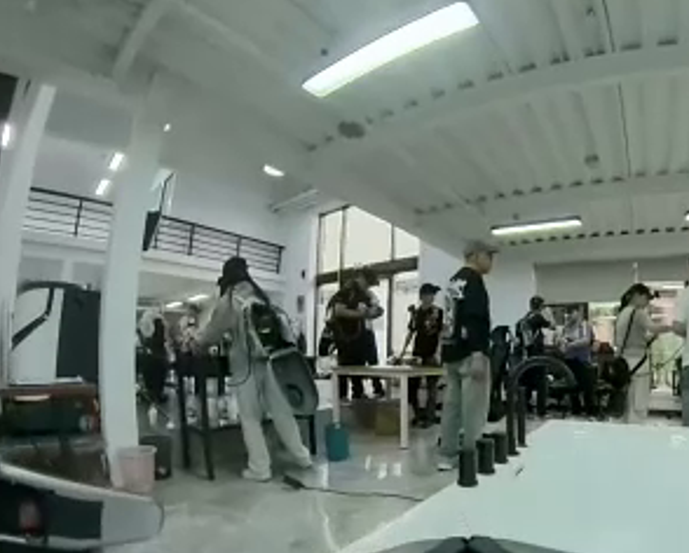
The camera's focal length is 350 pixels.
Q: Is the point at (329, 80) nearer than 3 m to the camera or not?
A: Yes.
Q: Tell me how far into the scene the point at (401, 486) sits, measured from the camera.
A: 2.13 m.
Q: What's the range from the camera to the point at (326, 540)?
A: 1.46 m.
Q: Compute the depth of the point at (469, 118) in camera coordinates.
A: 2.99 m.
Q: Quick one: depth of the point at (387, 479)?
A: 2.29 m.
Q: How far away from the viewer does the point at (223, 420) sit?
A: 2.73 m.
